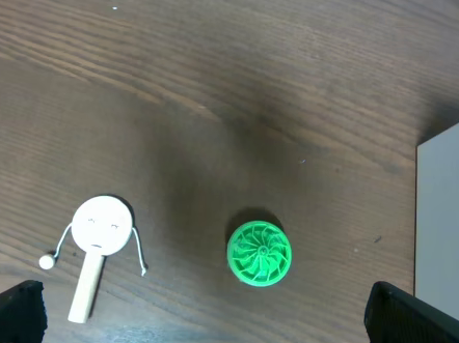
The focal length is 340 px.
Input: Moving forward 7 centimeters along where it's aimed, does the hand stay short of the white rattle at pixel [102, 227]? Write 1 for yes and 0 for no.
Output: 1
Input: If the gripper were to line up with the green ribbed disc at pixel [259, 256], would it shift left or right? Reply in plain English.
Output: From the hand's current position, the green ribbed disc at pixel [259, 256] is to the right.
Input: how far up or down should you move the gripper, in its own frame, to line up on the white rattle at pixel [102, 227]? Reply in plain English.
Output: The up/down move of the end effector in its own frame that lines it up with the white rattle at pixel [102, 227] is 8.7 centimeters down.
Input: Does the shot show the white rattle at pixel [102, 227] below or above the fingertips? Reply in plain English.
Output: The white rattle at pixel [102, 227] appears above the fingertips in the shot.
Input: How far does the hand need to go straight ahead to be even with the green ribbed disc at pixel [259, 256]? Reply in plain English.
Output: The gripper's remaining advance to be level with the green ribbed disc at pixel [259, 256] is 14.1 centimeters.
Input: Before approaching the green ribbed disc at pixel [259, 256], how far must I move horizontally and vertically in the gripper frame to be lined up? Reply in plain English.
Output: In gripper coordinates, pointing the fingers straight at the green ribbed disc at pixel [259, 256] calls for a shift of 4.6 centimeters to the right and 9.8 centimeters down.
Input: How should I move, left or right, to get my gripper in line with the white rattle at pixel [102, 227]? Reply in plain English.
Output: Measured against the claw, the white rattle at pixel [102, 227] lies left.
